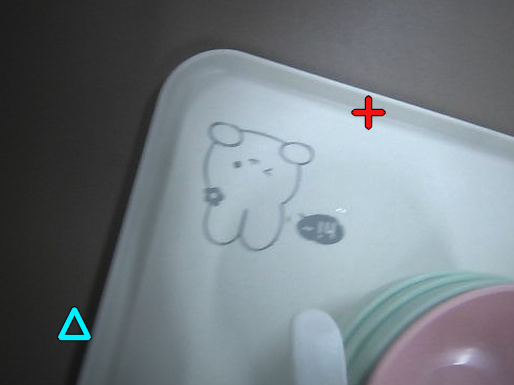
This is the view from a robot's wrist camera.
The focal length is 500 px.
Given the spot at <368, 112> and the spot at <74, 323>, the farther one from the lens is the spot at <368, 112>.
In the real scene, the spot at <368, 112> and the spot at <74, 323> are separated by 0.192 m, point to point.
